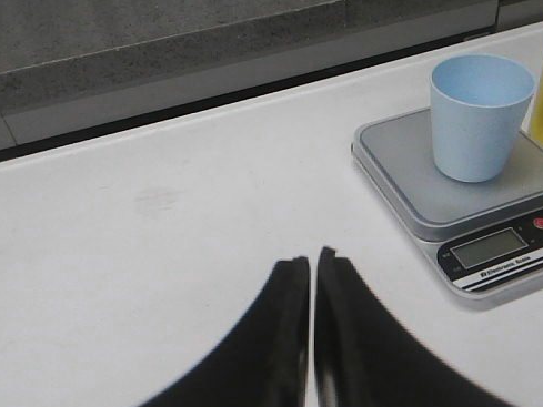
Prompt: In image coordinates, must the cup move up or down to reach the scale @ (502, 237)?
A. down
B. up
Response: A

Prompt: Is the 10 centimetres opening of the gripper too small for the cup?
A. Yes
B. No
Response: B

